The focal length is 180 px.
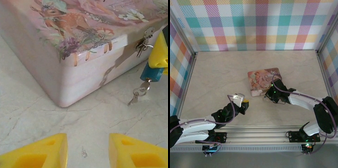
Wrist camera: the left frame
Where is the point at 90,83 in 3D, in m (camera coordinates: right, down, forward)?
(0.008, -0.001, 0.213)

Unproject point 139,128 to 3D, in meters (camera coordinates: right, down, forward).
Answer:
(0.068, 0.055, 0.223)

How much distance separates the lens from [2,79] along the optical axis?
232 mm

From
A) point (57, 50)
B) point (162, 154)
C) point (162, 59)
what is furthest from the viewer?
point (162, 59)

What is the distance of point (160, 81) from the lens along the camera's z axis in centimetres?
28.2

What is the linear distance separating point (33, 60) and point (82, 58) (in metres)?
0.077

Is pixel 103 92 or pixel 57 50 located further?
pixel 103 92

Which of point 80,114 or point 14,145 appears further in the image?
point 80,114

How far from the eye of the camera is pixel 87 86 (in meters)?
0.213

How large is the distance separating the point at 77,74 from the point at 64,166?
0.103 metres

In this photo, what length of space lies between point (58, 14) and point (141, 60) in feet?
0.494

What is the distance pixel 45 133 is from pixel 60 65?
0.266 feet

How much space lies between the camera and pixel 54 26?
0.587 ft

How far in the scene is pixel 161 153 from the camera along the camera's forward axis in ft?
0.229

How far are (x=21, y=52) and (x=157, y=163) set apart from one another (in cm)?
21.0

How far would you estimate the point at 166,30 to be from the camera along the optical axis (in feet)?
0.619

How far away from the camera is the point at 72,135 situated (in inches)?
7.99

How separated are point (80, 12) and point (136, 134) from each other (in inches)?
6.21

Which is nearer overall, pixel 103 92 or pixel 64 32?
pixel 64 32

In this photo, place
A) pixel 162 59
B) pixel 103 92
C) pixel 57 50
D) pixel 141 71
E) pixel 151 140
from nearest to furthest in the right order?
1. pixel 57 50
2. pixel 162 59
3. pixel 151 140
4. pixel 103 92
5. pixel 141 71

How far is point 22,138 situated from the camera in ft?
0.627

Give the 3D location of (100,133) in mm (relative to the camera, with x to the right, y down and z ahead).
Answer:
(19, 57, 210)

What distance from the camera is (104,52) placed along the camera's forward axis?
0.595ft
